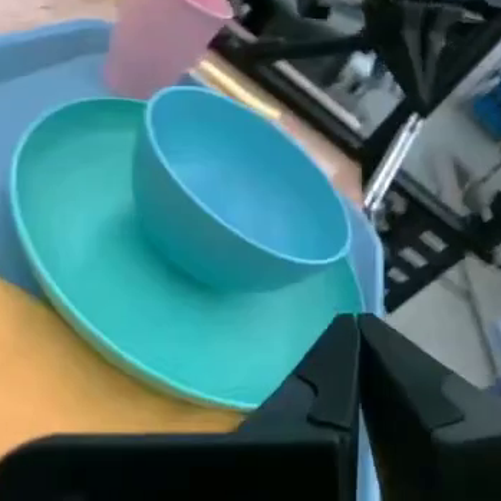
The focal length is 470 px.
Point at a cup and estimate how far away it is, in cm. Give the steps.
Location: (175, 15)
Edges: (113, 29), (206, 48)
Apparent size = sqrt((206 - 113)**2 + (48 - 29)**2) = 95 px
Real size ~ 7.9 cm
Depth = focal length * real size / apparent size = 470 * 7.9 / 95 = 39.1 cm
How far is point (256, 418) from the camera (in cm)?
6.3
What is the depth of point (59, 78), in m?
0.376
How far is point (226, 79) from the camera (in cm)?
58.0
